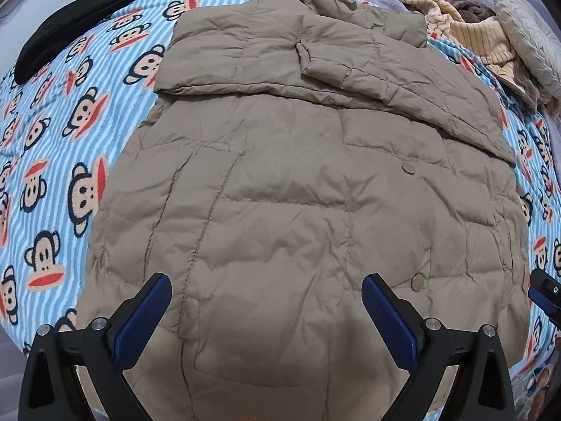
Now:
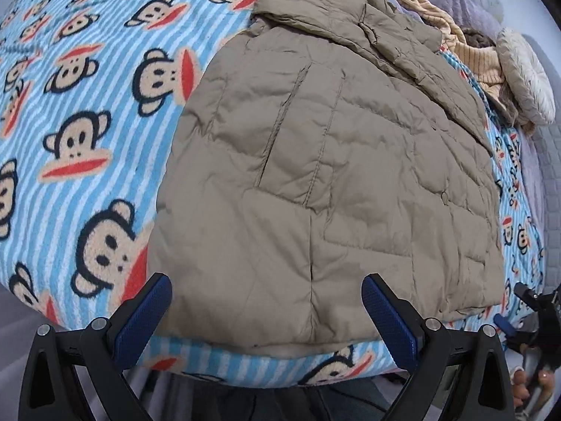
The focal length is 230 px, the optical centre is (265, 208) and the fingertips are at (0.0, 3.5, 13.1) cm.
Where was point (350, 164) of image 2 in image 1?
[216, 297]
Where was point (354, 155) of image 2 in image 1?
[227, 282]
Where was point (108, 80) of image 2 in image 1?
[53, 201]
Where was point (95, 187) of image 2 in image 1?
[58, 297]
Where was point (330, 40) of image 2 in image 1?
[239, 94]
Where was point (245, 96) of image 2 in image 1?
[121, 226]
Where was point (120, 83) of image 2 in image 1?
[60, 204]
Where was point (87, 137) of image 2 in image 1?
[49, 254]
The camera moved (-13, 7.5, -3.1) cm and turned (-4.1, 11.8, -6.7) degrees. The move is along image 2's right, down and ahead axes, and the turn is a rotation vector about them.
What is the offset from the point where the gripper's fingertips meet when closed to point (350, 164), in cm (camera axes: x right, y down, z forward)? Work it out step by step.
In image 1: (216, 297)
Lens distortion: small
Corrected for the turn = (216, 297) rotated by (4.1, -11.8, 6.7) degrees = (156, 275)
Shift in x = 156 - 350 = -194 px
Pixels from centre = 156 - 265 = -109 px
Depth = (focal length * move right - pixels from centre * move ahead) / shift = (230 * (-13) - (-109) * (-3.1)) / (-194) = (-2990 - 337.9) / (-194) = -3327.9 / (-194) = 17.2 cm
Right of the camera: about 6.8 cm
Down from the camera: about -3.5 cm
Offset = (right, down, depth) - fingertips = (6.8, -3.5, 17.2) - (0.0, 3.5, 13.1) = (6.8, -7.0, 4.1) cm
Is that point where the fingertips would close? no
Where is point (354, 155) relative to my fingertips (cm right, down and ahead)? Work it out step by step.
In image 1: (227, 282)
Lens distortion: small
Corrected for the turn = (227, 282) rotated by (4.1, -11.8, 6.7) degrees = (169, 260)
Shift in x = 169 - 354 = -185 px
Pixels from centre = 169 - 265 = -96 px
Depth = (focal length * move right - pixels from centre * move ahead) / shift = (230 * (-13) - (-96) * (-3.1)) / (-185) = (-2990 - 297.6) / (-185) = -3287.6 / (-185) = 17.8 cm
Right of the camera: about 7.4 cm
Down from the camera: about -4.5 cm
Offset = (right, down, depth) - fingertips = (7.4, -4.5, 17.8) - (0.0, 3.5, 13.1) = (7.4, -8.0, 4.7) cm
Is that point where the fingertips would close? no
